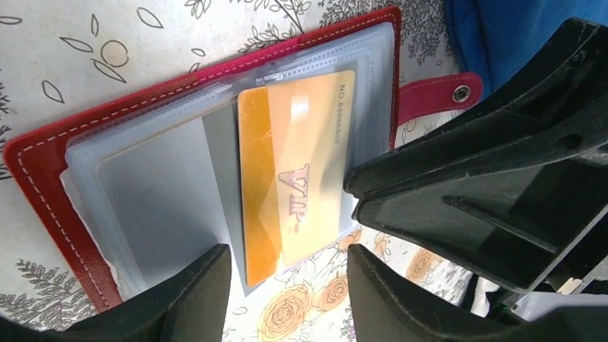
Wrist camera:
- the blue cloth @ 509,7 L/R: Right.
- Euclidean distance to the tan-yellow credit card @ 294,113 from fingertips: 1.9 inches.
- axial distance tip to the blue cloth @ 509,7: 4.4 inches.
